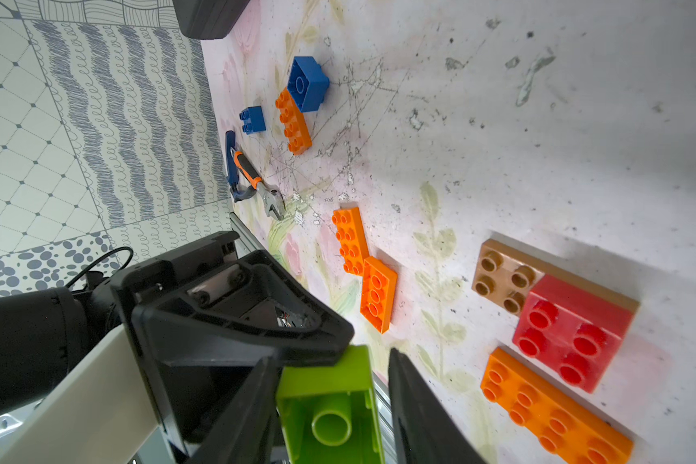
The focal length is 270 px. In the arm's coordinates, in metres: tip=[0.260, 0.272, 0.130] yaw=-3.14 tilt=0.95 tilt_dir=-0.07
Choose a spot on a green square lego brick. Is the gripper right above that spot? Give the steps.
Green square lego brick: pixel (324, 397)
Going straight down, the gripper lands at: (335, 368)
Error right in the image ~ 0.004 m
Error up in the image ~ -0.003 m
Image right, in the arm's axes = (cos(yaw), sin(yaw)) = (cos(-3.14), sin(-3.14)) = (-1.000, -0.002)
Image up, in the arm's axes = (-sin(yaw), cos(yaw)) = (0.002, -1.000)
Move = error right * image right + error up * image up = 0.004 * (-1.000, -0.002) + (-0.003) * (0.002, -1.000) = (-0.004, 0.003) m
Goal = tip + move = (0.260, 0.272) + (-0.004, 0.003) = (0.256, 0.275) m
Distance to move = sqrt((-0.004)**2 + 0.003**2) = 0.005 m
Lined up (within 0.02 m)? 0.005 < 0.02, so yes
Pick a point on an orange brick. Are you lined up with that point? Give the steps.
Orange brick: pixel (573, 434)
Going straight down, the gripper lands at: (335, 368)
Error right in the image ~ 0.056 m
Error up in the image ~ -0.070 m
Image right, in the arm's axes = (cos(yaw), sin(yaw)) = (cos(-3.14), sin(-3.14)) = (-1.000, -0.002)
Image up, in the arm's axes = (-sin(yaw), cos(yaw)) = (0.002, -1.000)
Move = error right * image right + error up * image up = 0.056 * (-1.000, -0.002) + (-0.070) * (0.002, -1.000) = (-0.056, 0.070) m
Goal = tip + move = (0.260, 0.272) + (-0.056, 0.070) = (0.204, 0.342) m
Distance to move = sqrt((-0.056)**2 + 0.070**2) = 0.090 m
Lined up (within 0.02 m)? 0.090 >= 0.02, so no
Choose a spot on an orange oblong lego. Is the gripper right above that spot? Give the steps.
Orange oblong lego: pixel (291, 117)
Going straight down, the gripper lands at: (335, 368)
Error right in the image ~ -0.224 m
Error up in the image ~ 0.057 m
Image right, in the arm's axes = (cos(yaw), sin(yaw)) = (cos(-3.14), sin(-3.14)) = (-1.000, -0.002)
Image up, in the arm's axes = (-sin(yaw), cos(yaw)) = (0.002, -1.000)
Move = error right * image right + error up * image up = -0.224 * (-1.000, -0.002) + 0.057 * (0.002, -1.000) = (0.224, -0.057) m
Goal = tip + move = (0.260, 0.272) + (0.224, -0.057) = (0.484, 0.215) m
Distance to move = sqrt(0.224**2 + (-0.057)**2) = 0.231 m
Lined up (within 0.02 m)? 0.231 >= 0.02, so no
